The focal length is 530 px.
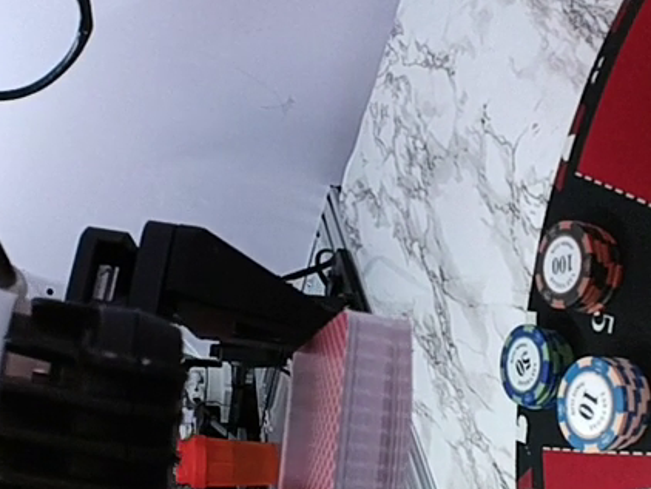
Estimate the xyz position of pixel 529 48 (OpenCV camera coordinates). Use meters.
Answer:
(0.124, -0.121, 0.295)

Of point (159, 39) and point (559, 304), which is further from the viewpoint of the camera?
point (159, 39)

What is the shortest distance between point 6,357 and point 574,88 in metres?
0.275

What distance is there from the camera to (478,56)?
13.92 inches

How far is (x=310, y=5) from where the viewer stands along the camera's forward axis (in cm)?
55.9

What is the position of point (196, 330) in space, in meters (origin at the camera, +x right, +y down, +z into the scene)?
(-0.038, 0.025, 0.153)

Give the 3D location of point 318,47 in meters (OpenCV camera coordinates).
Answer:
(-0.010, -0.229, 0.591)

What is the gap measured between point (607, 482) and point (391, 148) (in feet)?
1.226

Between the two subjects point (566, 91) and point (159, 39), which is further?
point (159, 39)

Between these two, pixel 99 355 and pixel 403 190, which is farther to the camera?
pixel 403 190

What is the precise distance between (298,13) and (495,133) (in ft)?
1.099

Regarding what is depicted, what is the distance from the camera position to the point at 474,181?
347mm

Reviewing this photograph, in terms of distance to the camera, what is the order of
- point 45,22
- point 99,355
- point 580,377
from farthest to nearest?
point 45,22
point 580,377
point 99,355

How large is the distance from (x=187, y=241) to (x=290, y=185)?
1.862 ft

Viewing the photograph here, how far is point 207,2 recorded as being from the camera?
54.1cm

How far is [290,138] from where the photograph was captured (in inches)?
25.96

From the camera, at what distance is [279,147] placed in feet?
2.184

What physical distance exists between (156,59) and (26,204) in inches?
10.97

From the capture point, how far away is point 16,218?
666 millimetres

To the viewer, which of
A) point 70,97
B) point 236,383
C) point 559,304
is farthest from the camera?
point 236,383

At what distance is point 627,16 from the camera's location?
0.693 feet

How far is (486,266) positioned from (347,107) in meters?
0.377

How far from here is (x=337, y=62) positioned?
0.605 meters
